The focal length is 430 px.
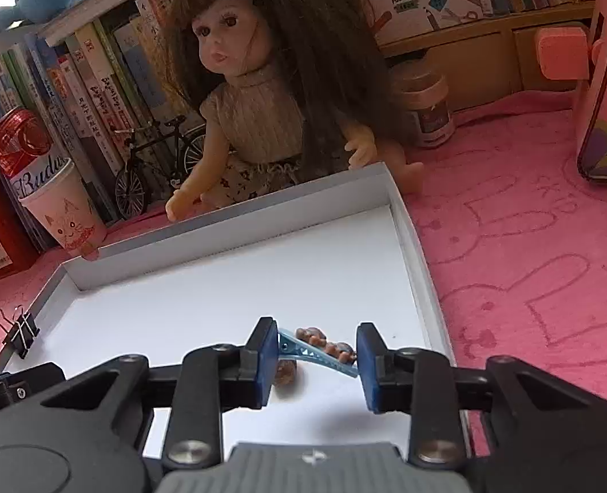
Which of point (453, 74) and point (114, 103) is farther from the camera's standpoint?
point (114, 103)

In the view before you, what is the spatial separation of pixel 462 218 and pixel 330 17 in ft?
0.560

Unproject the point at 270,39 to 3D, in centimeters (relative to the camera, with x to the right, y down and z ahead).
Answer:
(-2.6, -15.7, 29.7)

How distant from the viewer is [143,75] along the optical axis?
43.8cm

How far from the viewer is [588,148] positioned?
227 mm

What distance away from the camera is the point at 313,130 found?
1.090 feet

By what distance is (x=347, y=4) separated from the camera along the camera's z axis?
0.948 ft

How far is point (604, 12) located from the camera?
0.199 m

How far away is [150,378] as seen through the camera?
3.54 inches

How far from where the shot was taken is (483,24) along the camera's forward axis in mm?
342

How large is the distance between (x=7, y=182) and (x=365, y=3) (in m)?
0.488

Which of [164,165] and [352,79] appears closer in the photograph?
[352,79]

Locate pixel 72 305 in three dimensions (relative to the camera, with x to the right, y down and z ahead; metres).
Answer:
(-0.211, 0.055, 0.348)

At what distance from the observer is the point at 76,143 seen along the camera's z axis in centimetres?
45.9

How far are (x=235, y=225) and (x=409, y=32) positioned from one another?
0.246 metres

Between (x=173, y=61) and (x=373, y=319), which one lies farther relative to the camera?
(x=173, y=61)

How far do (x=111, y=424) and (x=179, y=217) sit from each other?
28.5 cm

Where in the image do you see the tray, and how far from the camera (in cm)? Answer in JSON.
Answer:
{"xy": [413, 252], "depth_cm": 21.3}
